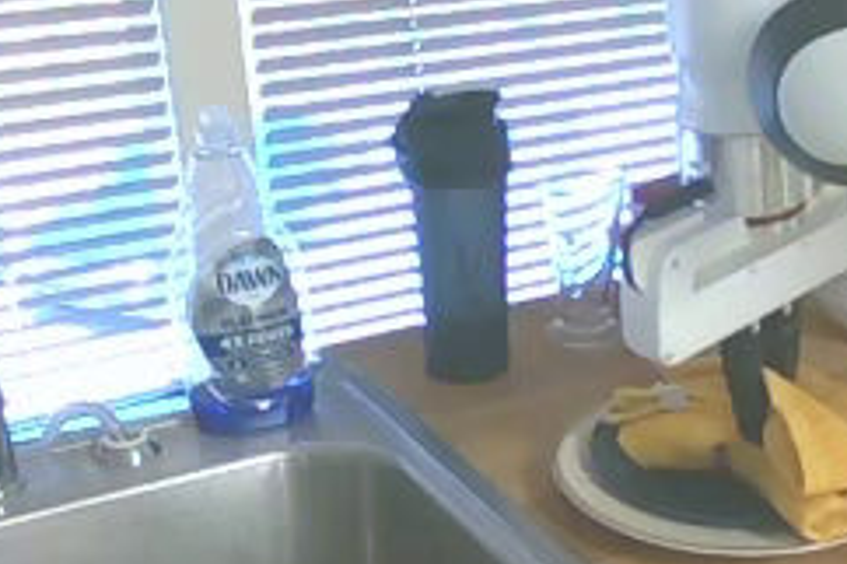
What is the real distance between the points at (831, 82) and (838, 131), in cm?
2.3
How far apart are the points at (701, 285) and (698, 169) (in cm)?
6.6
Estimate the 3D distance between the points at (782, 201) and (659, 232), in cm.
7.2
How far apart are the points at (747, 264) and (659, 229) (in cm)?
6.8
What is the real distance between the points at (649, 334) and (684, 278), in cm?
3.8
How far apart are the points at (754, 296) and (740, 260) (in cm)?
2.7
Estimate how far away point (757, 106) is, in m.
0.684
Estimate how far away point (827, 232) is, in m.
0.863
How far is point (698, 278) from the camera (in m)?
0.807
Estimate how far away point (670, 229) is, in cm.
79.5
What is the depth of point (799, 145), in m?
0.668
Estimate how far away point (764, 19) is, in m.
0.737
